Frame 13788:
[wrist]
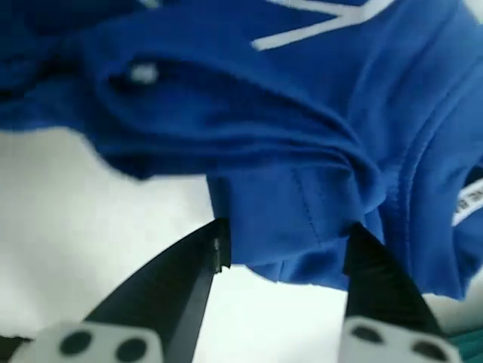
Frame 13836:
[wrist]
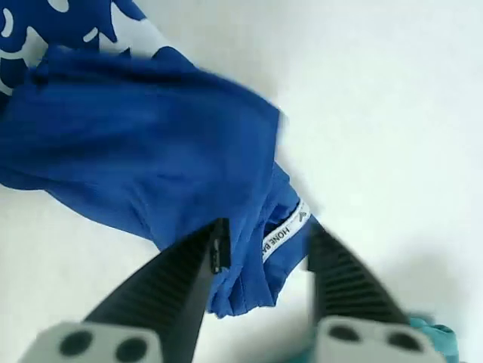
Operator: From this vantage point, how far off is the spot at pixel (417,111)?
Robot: 193 mm
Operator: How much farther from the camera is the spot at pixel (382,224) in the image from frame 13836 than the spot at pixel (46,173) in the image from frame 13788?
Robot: 55 mm
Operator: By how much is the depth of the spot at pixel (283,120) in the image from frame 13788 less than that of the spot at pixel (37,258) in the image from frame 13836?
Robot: 82 mm
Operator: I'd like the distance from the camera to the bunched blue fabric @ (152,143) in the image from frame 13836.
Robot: 167 mm
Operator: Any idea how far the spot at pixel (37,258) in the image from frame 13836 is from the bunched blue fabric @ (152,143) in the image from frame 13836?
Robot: 104 mm
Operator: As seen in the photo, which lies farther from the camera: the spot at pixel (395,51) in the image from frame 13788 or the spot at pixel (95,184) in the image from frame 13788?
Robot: the spot at pixel (95,184) in the image from frame 13788
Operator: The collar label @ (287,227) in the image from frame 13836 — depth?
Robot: 190 mm
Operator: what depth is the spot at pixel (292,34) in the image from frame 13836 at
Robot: 174 mm
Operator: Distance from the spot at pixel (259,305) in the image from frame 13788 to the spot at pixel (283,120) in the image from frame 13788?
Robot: 115 mm
